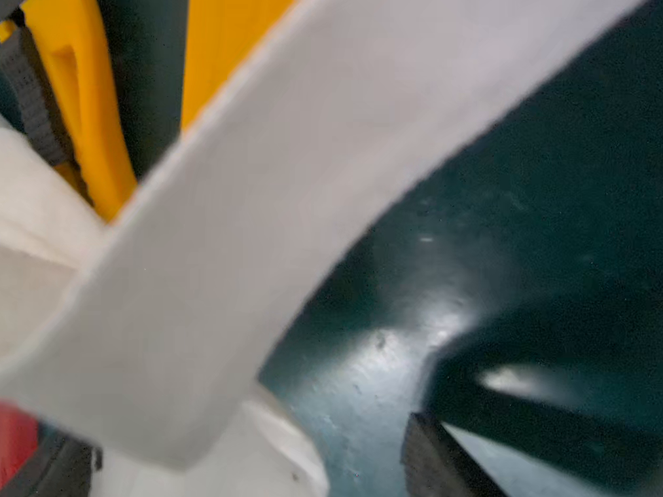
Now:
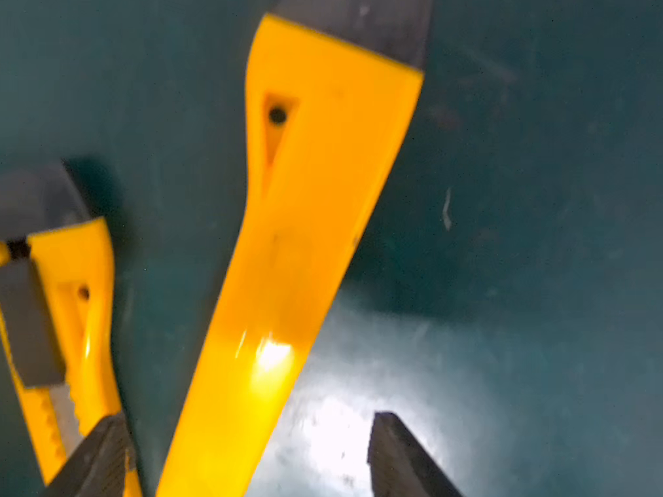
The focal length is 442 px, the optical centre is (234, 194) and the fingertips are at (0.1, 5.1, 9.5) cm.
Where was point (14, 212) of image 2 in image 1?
out of view
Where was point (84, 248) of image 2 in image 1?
[65, 8]
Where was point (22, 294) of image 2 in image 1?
[20, 64]
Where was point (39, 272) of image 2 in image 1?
[35, 42]
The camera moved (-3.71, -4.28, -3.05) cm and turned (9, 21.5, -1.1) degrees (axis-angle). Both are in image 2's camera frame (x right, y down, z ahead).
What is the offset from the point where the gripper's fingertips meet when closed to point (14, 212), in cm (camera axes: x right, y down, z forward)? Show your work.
Match in image 1: out of view, so can't triangulate
Depth ≈ 12.6 cm
Right of the camera = (x - centre x) × depth / focal length = (14 - 234) × 12.6 / 442 = -6.3 cm
Down from the camera = (y - centre y) × depth / focal length = (212 - 194) × 12.6 / 442 = 0.5 cm
Offset = (right, down, depth) - fingertips = (-6.3, 0.5, 12.6) - (0.1, 5.1, 9.5) = (-6.4, -4.6, 3.1) cm
Between the fingers? no
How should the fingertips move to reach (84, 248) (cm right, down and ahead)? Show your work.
Match in image 1: (65, 8)
Lens distortion: small
Without the rotation = (65, 8) rotated by (-9, -21.5, 1.1) degrees = (-146, 45)
Disparity in x = -146 - 84 = -230 px
Pixels from centre = -146 - 234 = -380 px
Depth = (focal length × move right - pixels from centre × move ahead) / disparity = (442 × (-3.71) - (-380) × (-3.05)) / (-230) = (-1639.82 - 1159) / (-230) = -2798.82 / (-230) = 12.2 cm
Right of the camera = (x - centre x) × depth / focal length = (84 - 234) × 12.2 / 442 = -4.1 cm
Down from the camera = (y - centre y) × depth / focal length = (248 - 194) × 12.2 / 442 = 1.5 cm
Offset = (right, down, depth) - fingertips = (-4.1, 1.5, 12.2) - (0.1, 5.1, 9.5) = (-4.2, -3.6, 2.7) cm
Between the fingers? no
